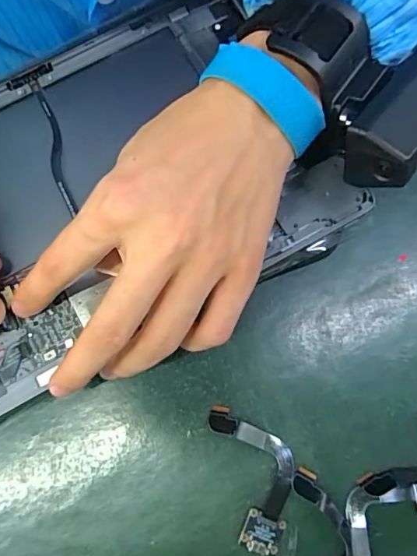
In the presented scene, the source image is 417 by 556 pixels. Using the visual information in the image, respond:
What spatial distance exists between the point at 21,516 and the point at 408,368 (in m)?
0.220

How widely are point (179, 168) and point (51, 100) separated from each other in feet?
0.407

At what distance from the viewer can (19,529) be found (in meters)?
0.240

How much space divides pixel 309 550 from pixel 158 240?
176 mm

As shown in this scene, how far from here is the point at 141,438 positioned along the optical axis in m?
0.252

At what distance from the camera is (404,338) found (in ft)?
0.879

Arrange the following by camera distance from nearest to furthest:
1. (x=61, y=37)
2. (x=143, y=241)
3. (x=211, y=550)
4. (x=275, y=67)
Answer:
(x=143, y=241)
(x=275, y=67)
(x=211, y=550)
(x=61, y=37)

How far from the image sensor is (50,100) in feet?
0.896

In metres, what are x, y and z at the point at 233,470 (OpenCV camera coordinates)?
(0.013, 0.101, 0.249)

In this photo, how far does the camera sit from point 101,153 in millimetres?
264

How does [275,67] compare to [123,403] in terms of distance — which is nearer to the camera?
[275,67]

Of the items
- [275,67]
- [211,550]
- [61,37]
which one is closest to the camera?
[275,67]

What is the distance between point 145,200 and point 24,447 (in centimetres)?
15.6

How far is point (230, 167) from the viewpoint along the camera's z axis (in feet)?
0.668

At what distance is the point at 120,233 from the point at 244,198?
0.057 m

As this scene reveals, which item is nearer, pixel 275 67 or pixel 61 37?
pixel 275 67

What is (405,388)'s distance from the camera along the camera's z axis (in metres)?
0.262

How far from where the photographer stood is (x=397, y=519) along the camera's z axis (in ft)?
0.797

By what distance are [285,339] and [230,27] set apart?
18.4 centimetres

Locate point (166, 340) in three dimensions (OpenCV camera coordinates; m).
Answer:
(-0.019, 0.028, 0.209)

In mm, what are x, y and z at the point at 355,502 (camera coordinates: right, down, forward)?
(75, 115, 244)

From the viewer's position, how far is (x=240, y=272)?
21.2 centimetres

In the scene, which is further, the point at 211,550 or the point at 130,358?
the point at 211,550
